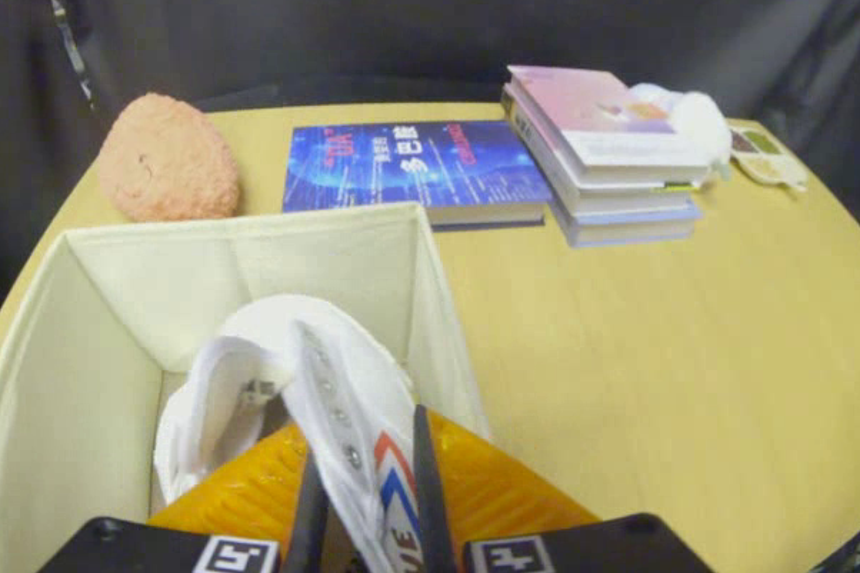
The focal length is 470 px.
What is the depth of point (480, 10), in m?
0.629
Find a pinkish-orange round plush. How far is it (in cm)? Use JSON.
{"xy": [169, 162], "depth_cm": 40.3}
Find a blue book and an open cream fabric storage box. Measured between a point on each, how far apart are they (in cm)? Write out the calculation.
Blue book: at (410, 169), depth ≈ 46.8 cm
Open cream fabric storage box: at (59, 393), depth ≈ 18.1 cm
Gap in the image plane ≈ 25.4 cm
Depth gap = 46.8 - 18.1 = 28.7 cm
Total distance = √(gap in the image plane² + depth gap²) = √(25.4² + 28.7²) = 38.3 cm
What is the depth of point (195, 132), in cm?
43.4
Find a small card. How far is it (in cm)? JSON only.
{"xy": [767, 162], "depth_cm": 54.7}
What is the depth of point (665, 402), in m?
0.300
